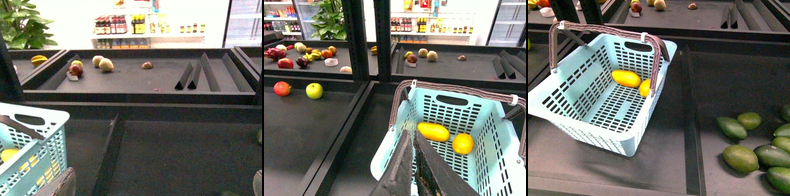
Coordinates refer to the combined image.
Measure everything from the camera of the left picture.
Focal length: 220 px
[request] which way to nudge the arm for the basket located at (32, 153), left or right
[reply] Left
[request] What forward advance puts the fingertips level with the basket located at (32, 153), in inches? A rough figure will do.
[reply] 11 inches
